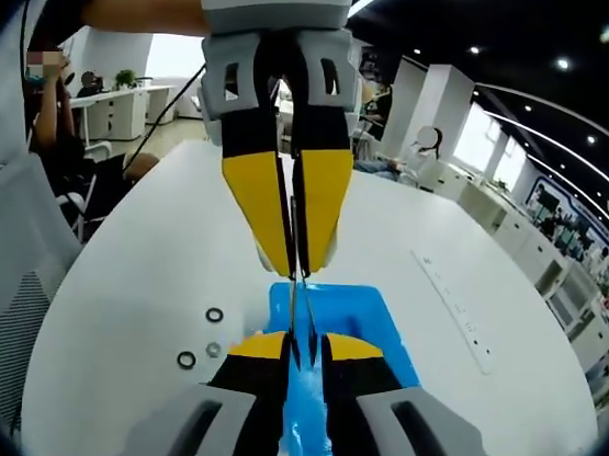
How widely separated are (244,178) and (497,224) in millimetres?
3526

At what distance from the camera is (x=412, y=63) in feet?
11.217

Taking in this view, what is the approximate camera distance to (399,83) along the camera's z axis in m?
3.645

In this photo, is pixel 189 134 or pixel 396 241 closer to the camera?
pixel 396 241

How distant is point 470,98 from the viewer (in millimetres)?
3007

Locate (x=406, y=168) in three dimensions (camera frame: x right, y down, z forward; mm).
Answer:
(975, -575, 2019)

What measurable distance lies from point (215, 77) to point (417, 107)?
4.795 meters

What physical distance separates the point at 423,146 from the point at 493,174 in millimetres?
4165

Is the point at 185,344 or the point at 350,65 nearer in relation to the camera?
the point at 350,65

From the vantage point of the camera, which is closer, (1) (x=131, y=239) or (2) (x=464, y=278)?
(1) (x=131, y=239)

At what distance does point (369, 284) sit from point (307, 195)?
0.281 m

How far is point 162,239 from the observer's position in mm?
283

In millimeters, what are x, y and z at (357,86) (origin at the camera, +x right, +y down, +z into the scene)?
(25, -67, 93)

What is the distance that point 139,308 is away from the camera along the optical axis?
0.190 metres

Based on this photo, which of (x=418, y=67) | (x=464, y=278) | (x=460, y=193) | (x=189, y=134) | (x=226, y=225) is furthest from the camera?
(x=418, y=67)

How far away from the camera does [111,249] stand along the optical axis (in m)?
0.232

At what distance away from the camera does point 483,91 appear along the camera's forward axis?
2990mm

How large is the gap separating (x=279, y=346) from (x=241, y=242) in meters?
0.257

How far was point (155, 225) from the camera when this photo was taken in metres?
0.300

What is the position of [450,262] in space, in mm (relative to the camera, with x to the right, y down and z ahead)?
(337, 79, 456)

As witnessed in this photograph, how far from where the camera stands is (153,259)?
0.250 metres

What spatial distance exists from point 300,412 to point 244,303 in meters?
0.135

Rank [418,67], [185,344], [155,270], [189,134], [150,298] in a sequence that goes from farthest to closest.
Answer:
[418,67] > [189,134] > [155,270] > [150,298] > [185,344]
